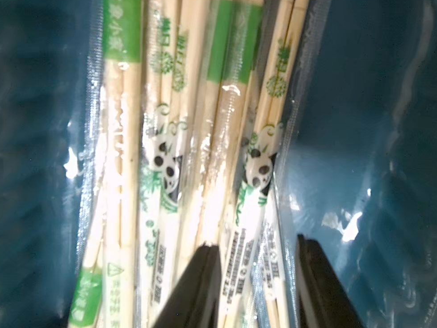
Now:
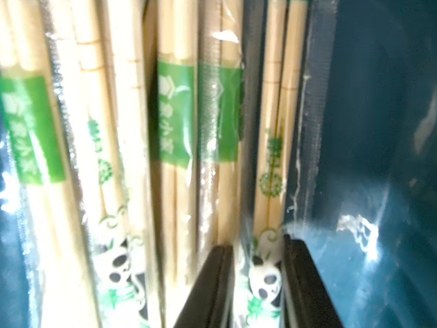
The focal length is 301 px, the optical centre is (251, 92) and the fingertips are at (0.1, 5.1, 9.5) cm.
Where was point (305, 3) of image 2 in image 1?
out of view
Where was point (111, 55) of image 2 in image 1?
out of view
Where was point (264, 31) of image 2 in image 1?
out of view
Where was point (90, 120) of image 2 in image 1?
[164, 17]
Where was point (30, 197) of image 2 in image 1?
[111, 71]
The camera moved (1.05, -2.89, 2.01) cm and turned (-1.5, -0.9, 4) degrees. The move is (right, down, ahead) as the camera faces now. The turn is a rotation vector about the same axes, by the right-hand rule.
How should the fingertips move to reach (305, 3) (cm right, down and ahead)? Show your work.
Match in image 1: out of view, so can't triangulate
Estimated depth ≈ 8.7 cm
Right of the camera ≈ 1.6 cm
Down from the camera ≈ -2.4 cm
Offset = (right, down, depth) - fingertips = (1.6, -2.4, 8.7) - (0.1, 5.1, 9.5) = (1.5, -7.5, -0.8) cm
Between the fingers? no
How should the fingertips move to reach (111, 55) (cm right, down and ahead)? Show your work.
Match in image 1: out of view, so can't triangulate
Estimated depth ≈ 8.0 cm
Right of the camera = (x - centre x) * depth / focal length = (111 - 251) * 8.0 / 301 = -3.7 cm
Down from the camera = (y - centre y) * depth / focal length = (55 - 92) * 8.0 / 301 = -1.0 cm
Offset = (right, down, depth) - fingertips = (-3.7, -1.0, 8.0) - (0.1, 5.1, 9.5) = (-3.8, -6.1, -1.5) cm
Between the fingers? no
